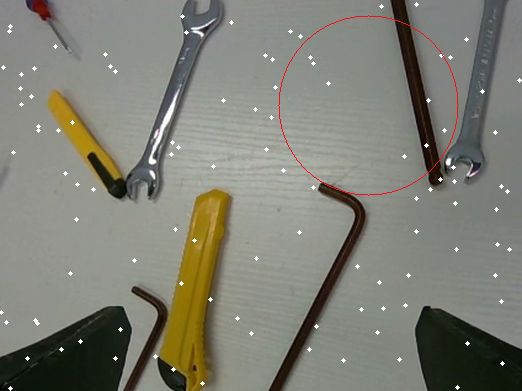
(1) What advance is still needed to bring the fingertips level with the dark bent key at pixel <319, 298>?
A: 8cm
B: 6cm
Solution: A
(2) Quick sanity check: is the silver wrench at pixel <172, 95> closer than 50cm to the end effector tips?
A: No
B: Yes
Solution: B
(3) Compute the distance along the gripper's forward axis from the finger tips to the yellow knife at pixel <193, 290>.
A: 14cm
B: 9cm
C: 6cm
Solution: B
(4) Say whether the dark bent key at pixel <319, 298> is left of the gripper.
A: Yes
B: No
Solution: B
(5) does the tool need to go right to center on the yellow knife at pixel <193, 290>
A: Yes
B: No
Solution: B
